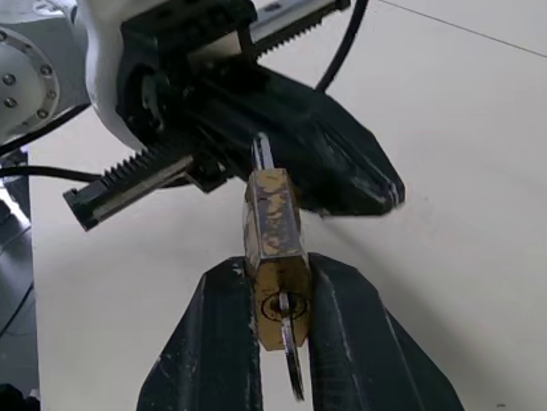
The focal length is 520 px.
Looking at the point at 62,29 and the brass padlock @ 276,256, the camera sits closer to the brass padlock @ 276,256.
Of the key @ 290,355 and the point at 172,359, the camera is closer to the point at 172,359.
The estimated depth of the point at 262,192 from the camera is 10.0 centimeters.
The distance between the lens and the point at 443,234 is 27.8 centimeters.
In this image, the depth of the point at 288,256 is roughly 8.7 centimeters.
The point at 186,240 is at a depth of 33.3 centimeters.
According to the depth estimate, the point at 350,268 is 8.7 centimeters from the camera.
